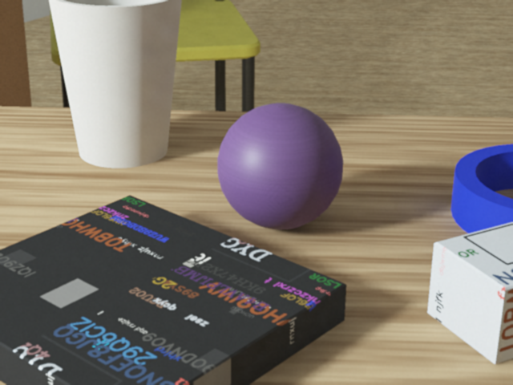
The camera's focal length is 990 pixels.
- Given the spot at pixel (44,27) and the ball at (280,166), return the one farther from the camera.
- The farther one is the spot at pixel (44,27).
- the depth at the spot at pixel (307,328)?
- The camera is 42.5 cm from the spot at pixel (307,328).
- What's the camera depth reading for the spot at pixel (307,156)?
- That's 49.4 cm.
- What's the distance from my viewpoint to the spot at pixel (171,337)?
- I'd say 39.9 cm.
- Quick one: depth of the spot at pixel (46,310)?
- Roughly 41.6 cm from the viewpoint.
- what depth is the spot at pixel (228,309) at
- That's 41.9 cm.
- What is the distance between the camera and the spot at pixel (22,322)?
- 40.8 cm or so.
